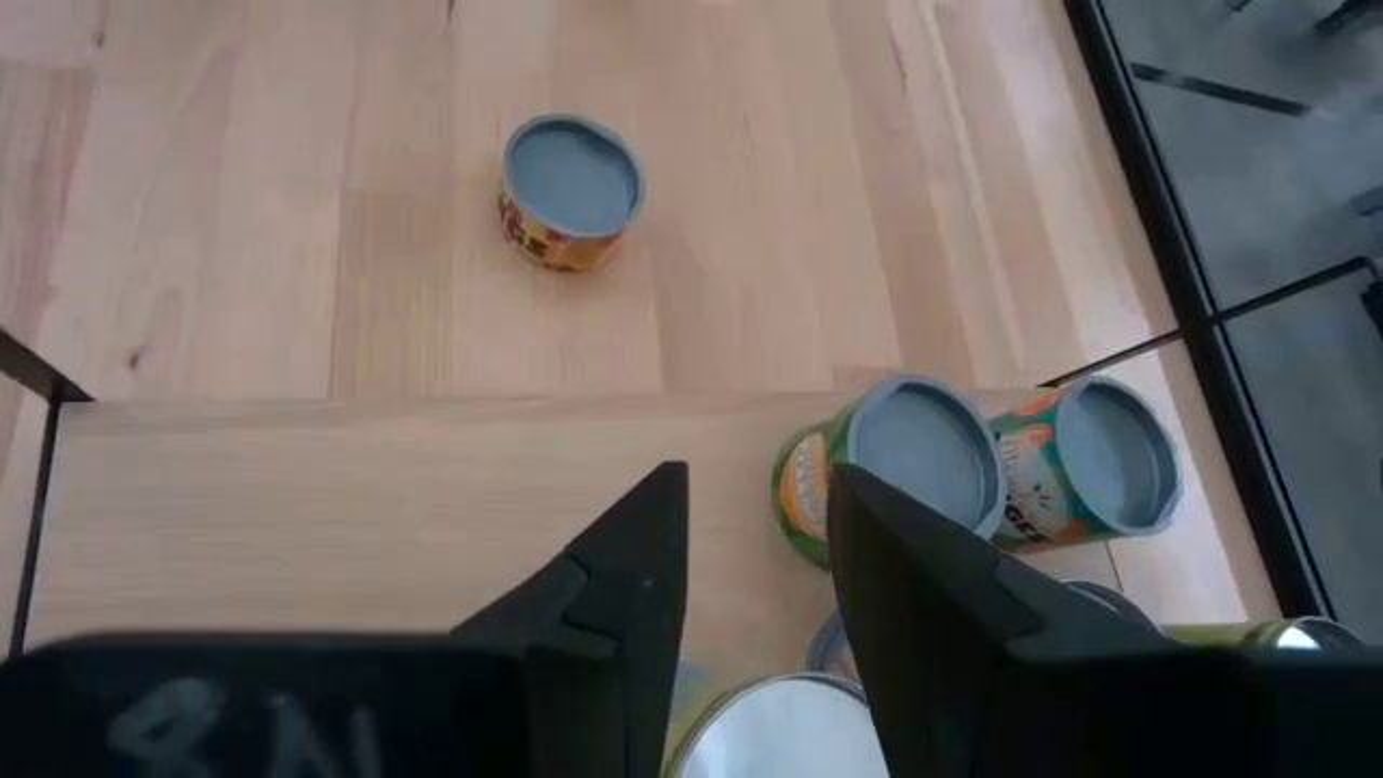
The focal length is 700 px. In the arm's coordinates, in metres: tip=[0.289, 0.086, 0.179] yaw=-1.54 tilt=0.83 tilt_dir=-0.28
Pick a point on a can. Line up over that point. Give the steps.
Can: at (573, 176)
Spot straight below the gripper: (562, 621)
Offset right in the image ≈ -0.015 m
Offset up in the image ≈ 0.189 m
Image right, in the arm's axes = (cos(yaw), sin(yaw)) = (cos(-1.54), sin(-1.54)) = (0.031, -1.000)
Image up, in the arm's axes = (-sin(yaw), cos(yaw)) = (1.000, 0.031)
Move = offset right × image right + offset up × image up = -0.015 × (0.031, -1.000) + 0.189 × (1.000, 0.031) = (0.189, 0.021) m
New position = tip + move = (0.289, 0.086) + (0.189, 0.021) = (0.478, 0.107) m
Length of the move = √(0.189² + 0.021²) = 0.190 m
Lined up before the move (within 0.02 m)? 0.190 ≥ 0.02, so no
